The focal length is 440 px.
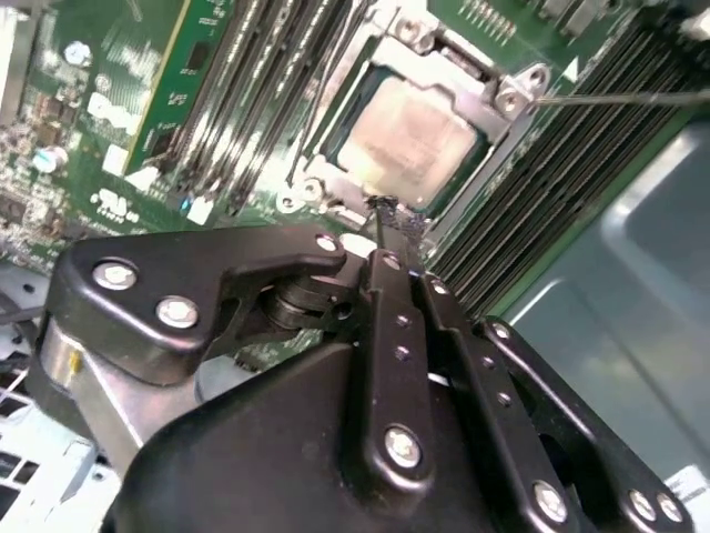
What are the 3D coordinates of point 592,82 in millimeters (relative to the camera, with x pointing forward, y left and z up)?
(164, -90, 68)

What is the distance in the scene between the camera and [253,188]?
0.606ft

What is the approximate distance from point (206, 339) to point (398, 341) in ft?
0.12

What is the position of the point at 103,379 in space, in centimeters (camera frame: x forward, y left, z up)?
(6.6, 3.8, -1.7)

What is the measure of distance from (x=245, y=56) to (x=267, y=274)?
0.10m

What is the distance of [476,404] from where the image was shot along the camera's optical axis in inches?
3.24

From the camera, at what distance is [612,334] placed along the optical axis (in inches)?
6.31

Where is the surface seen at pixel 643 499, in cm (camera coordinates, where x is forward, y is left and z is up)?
(8.2, -5.5, -4.4)

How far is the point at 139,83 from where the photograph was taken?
16.5cm

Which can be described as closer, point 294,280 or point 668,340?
point 294,280

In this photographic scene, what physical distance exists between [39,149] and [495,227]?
19.3 cm

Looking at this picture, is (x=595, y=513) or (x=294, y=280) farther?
(x=294, y=280)

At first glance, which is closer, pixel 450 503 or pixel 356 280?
pixel 450 503

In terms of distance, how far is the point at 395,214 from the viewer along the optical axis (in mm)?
168

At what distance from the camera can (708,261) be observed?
0.473 feet

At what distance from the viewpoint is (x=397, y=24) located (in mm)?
152

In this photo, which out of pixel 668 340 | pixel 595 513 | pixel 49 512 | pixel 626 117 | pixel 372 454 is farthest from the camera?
pixel 49 512

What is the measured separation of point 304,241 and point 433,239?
0.10 meters

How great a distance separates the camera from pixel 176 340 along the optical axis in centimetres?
6.5

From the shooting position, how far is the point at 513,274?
206 mm

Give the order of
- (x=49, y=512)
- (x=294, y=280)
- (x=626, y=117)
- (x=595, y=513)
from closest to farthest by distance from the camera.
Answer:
1. (x=595, y=513)
2. (x=294, y=280)
3. (x=626, y=117)
4. (x=49, y=512)

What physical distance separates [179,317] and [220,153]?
0.395 feet
